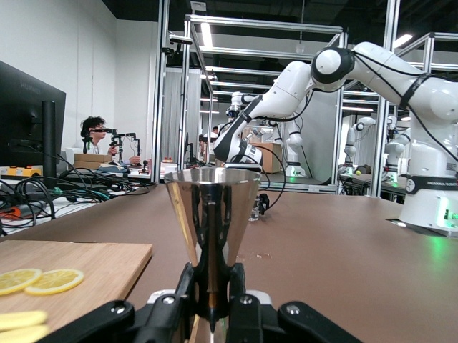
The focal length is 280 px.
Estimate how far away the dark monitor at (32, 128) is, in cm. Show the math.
Real size ≈ 30.7 cm
Edge pixels: (32, 77), (32, 164)
Size in pixels = 164 − 77 = 87 px
Distance from the camera = focal length × real size / size in pixels = 280 × 30.7 / 87 = 98.8 cm
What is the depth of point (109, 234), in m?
0.576
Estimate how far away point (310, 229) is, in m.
0.722
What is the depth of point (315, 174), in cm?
261.1
